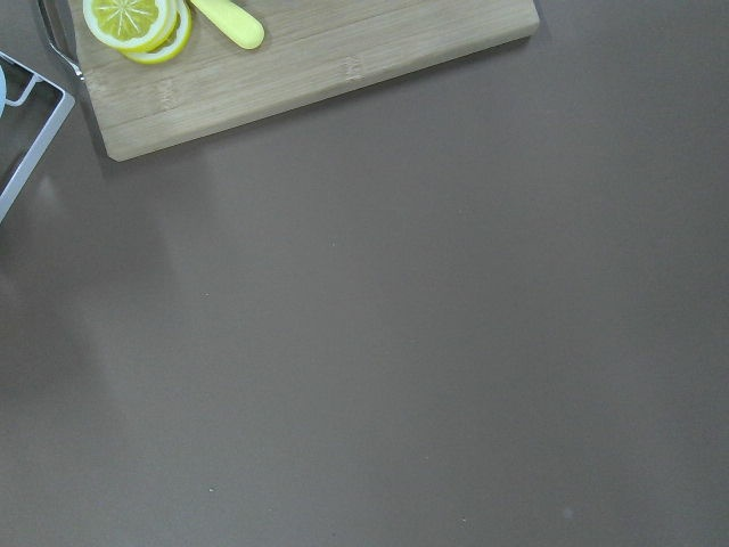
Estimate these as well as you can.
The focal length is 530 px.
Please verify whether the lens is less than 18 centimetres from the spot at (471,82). No
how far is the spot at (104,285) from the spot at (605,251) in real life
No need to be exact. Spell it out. Thirty-eight centimetres
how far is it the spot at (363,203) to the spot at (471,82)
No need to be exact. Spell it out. Twelve centimetres
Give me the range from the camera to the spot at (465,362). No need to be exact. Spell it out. Forty centimetres
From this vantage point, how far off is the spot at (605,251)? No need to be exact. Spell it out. Forty centimetres
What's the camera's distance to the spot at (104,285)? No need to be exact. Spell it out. Thirty-nine centimetres
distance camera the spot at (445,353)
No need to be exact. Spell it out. Forty centimetres
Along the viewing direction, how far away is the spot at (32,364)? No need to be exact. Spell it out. Thirty-nine centimetres
